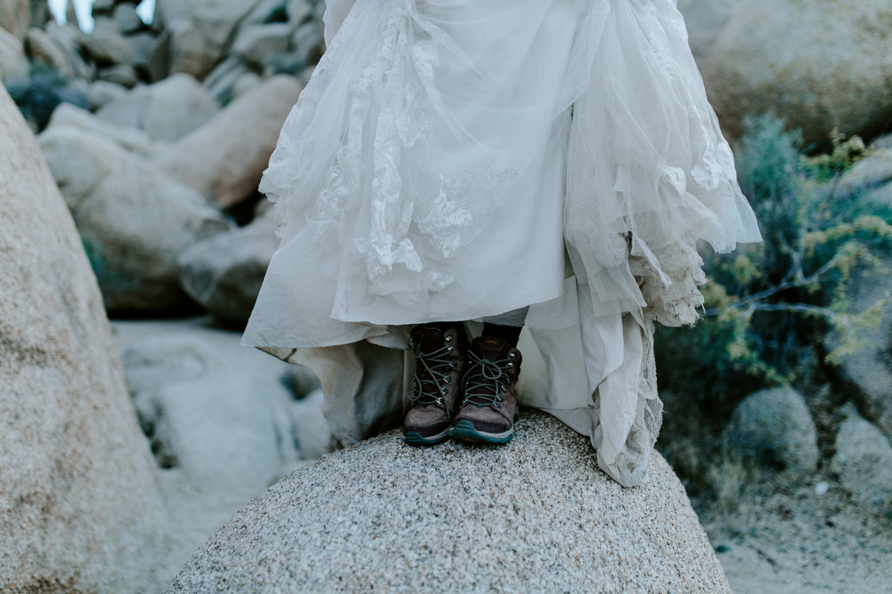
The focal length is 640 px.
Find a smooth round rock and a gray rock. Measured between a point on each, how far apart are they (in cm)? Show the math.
Smooth round rock: pixel (461, 523), depth ≈ 103.4 cm
Gray rock: pixel (129, 218), depth ≈ 282.7 cm
Gap in the image plane ≈ 159.1 cm
Depth gap = 282.7 - 103.4 = 179.3 cm
Straight-line distance = sqrt(gap in the image plane^2 + depth gap^2) = sqrt(159.1^2 + 179.3^2) = 239.7 cm
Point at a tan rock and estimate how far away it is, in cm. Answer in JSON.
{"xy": [234, 142], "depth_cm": 379.5}
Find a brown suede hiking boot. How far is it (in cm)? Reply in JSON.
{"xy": [434, 382], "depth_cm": 118.9}
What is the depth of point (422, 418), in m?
1.166
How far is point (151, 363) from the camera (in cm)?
233.9
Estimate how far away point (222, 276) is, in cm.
276.8
